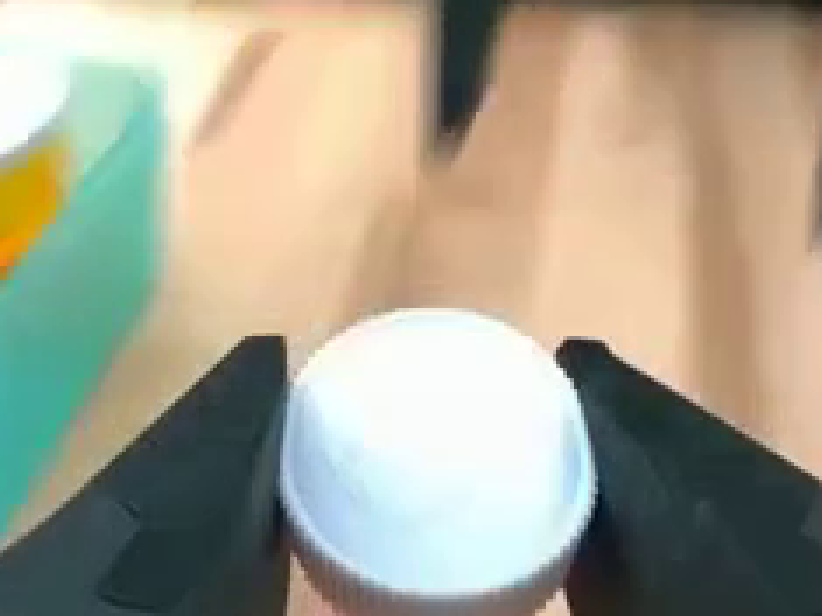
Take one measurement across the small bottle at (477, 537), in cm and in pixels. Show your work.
True size ≈ 2.2 cm
Edge pixels: (302, 566), (588, 519)
Size in pixels = sqrt((588 - 302)^2 + (566 - 519)^2) = 290 px
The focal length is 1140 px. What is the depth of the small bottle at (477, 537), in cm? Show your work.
Distance from the camera = focal length * true size / size in pixels = 1140 * 2.2 / 290 = 8.6 cm
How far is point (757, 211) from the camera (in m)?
0.36
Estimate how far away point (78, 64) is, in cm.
33.2
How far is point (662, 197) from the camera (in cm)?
37.2
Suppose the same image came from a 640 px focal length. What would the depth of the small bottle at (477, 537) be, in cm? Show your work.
Distance from the camera = focal length * true size / size in pixels = 640 * 2.2 / 290 = 4.9 cm
